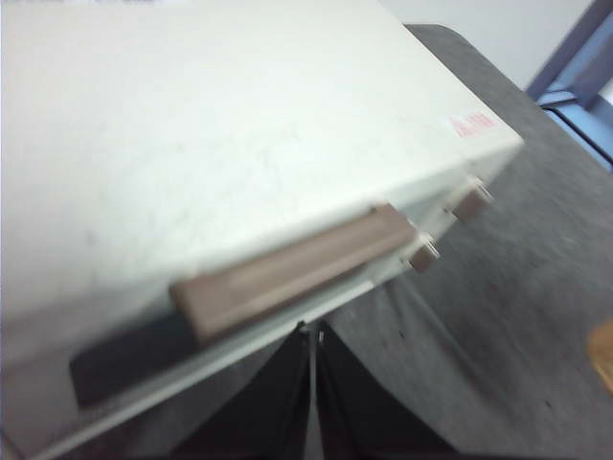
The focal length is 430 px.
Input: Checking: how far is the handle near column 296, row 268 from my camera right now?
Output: 202 mm.
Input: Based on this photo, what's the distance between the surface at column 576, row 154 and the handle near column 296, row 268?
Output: 807 mm.
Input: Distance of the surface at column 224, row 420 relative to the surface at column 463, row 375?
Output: 410 mm.
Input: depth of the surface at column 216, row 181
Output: 202 mm.
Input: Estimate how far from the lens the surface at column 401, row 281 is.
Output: 482 mm.
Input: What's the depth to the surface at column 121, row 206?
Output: 177 mm.
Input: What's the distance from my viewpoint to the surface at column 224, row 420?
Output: 74 mm.
